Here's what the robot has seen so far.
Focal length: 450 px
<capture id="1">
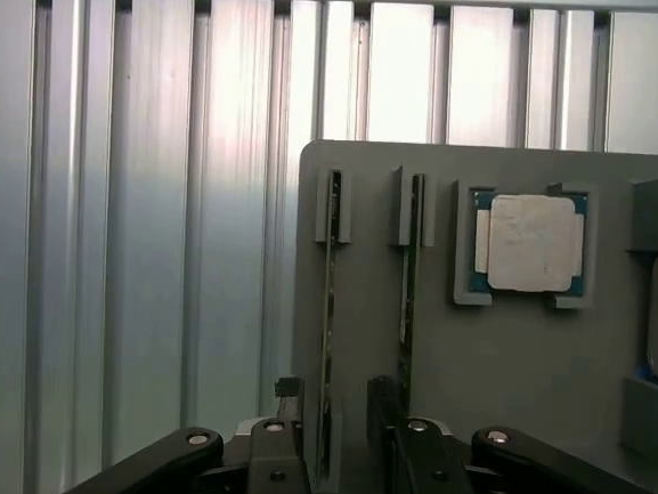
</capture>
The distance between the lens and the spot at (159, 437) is twenty-two centimetres.
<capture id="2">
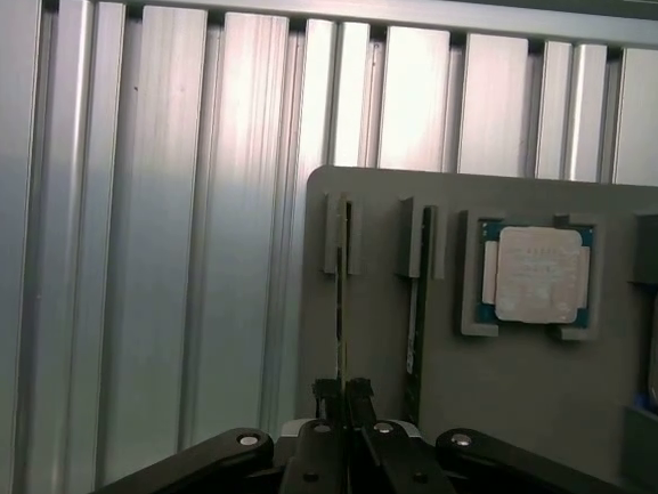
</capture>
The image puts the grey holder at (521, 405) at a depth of twenty-two centimetres.
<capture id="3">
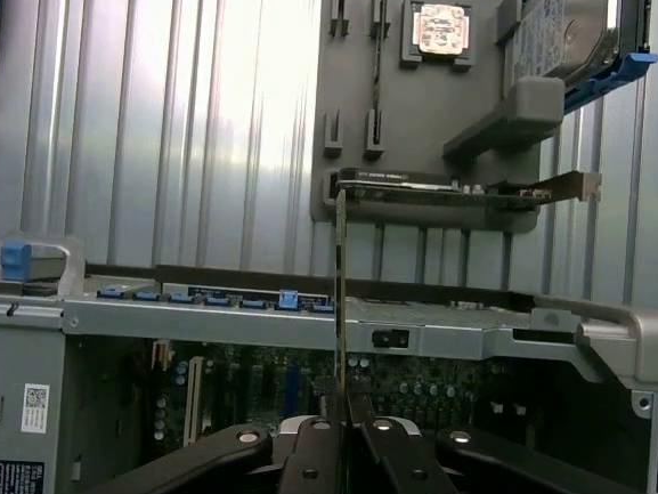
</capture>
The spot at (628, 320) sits twenty-six centimetres from the camera.
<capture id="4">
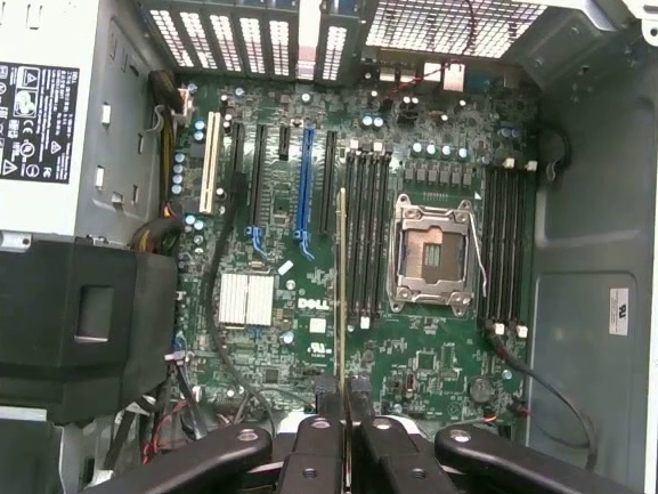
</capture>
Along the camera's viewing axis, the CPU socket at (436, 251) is forty centimetres out.
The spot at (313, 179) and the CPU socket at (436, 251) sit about twelve centimetres from each other.
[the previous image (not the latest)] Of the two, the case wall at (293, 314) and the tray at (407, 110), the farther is the tray.
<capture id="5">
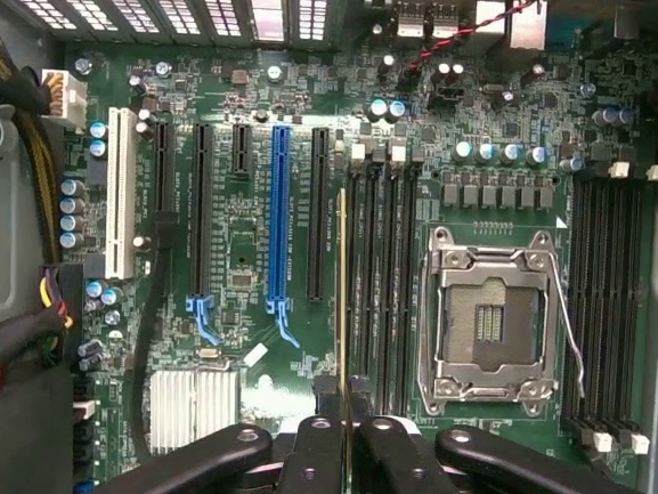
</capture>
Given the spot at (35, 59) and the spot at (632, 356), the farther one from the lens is the spot at (632, 356).
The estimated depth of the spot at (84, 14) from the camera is twenty centimetres.
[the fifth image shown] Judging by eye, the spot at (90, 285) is twenty-three centimetres from the camera.
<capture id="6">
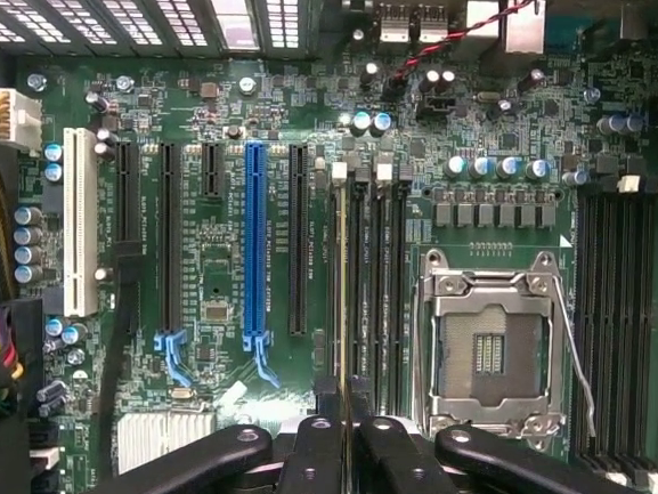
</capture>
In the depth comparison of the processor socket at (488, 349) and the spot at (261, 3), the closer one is the spot at (261, 3).
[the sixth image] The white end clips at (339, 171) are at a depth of twenty centimetres.
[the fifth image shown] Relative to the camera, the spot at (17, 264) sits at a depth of twenty-one centimetres.
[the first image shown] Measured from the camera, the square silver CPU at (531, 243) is twenty centimetres away.
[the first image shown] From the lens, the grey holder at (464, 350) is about twenty-two centimetres away.
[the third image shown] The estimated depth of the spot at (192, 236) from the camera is forty centimetres.
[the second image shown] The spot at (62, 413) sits twenty-one centimetres from the camera.
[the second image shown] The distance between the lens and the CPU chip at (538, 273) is twenty-one centimetres.
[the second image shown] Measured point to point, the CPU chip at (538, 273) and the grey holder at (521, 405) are seven centimetres apart.
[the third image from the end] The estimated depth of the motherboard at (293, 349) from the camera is thirty-eight centimetres.
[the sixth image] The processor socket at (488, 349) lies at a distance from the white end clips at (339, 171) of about eleven centimetres.
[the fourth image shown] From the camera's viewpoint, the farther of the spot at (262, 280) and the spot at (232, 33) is the spot at (262, 280).
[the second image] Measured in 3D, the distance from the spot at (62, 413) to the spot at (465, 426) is twenty centimetres.
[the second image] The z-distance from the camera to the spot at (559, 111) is twenty-three centimetres.
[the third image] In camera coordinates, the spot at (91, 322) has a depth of twenty-three centimetres.
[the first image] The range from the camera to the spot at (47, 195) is twenty-two centimetres.
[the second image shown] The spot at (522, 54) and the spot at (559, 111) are three centimetres apart.
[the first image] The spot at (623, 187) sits twenty-two centimetres from the camera.
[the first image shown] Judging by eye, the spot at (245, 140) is twenty-two centimetres from the camera.
